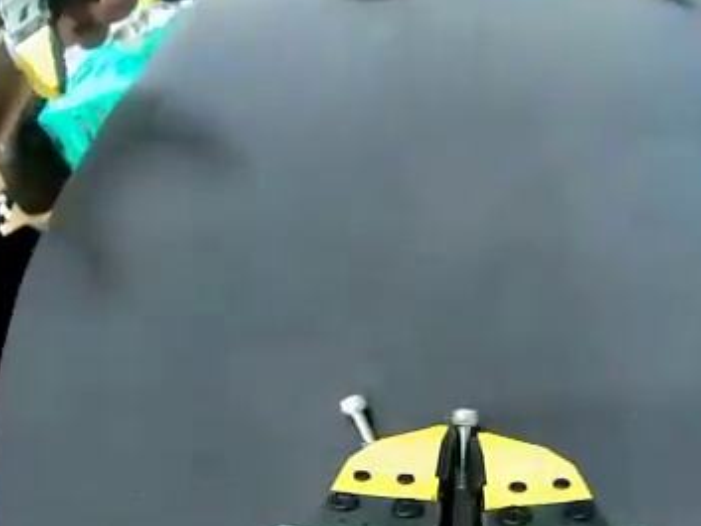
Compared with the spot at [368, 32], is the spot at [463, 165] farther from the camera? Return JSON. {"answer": false}
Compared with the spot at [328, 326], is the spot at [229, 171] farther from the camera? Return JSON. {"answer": true}
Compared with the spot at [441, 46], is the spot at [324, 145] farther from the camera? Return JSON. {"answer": false}
